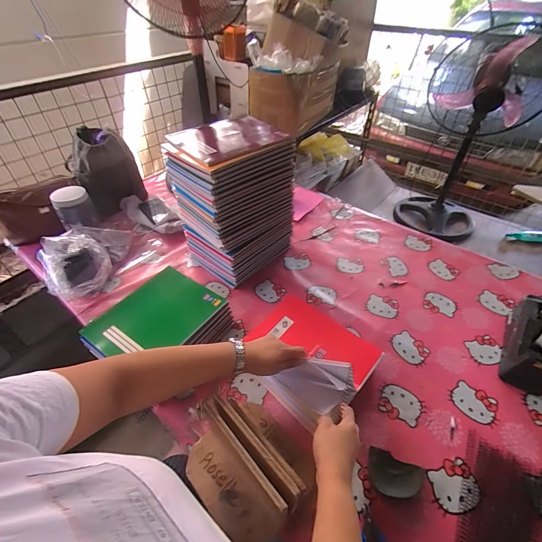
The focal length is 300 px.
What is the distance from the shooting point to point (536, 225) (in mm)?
1595

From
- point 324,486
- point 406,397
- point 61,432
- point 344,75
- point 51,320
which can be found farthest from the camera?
point 344,75

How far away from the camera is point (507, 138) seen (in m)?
1.454

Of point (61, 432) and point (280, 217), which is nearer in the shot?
point (61, 432)

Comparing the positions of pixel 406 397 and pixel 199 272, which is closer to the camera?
pixel 406 397

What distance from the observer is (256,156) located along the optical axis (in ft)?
2.177

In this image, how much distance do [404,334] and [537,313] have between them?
27.4cm

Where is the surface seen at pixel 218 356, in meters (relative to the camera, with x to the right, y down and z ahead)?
(-0.090, 0.146, 0.515)

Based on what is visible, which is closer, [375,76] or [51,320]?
[51,320]

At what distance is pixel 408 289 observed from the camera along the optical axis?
0.827 metres

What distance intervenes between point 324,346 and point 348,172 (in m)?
1.379

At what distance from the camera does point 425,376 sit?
65.2cm

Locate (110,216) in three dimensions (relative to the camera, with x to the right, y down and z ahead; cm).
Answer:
(-54.5, -18.5, 102.1)

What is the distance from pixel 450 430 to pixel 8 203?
1.231m

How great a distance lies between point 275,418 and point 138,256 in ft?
2.082

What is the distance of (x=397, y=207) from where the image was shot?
169.0 cm

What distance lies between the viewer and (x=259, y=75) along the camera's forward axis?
1.065 m

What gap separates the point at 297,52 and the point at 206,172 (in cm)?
84.1

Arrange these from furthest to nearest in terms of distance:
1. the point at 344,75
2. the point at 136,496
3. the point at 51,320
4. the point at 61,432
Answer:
1. the point at 344,75
2. the point at 51,320
3. the point at 61,432
4. the point at 136,496

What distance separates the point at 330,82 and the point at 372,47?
0.595 m

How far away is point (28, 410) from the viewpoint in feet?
0.922

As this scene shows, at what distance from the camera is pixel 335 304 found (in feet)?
2.593

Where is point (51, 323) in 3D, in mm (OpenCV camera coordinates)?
(-872, 209, 1192)
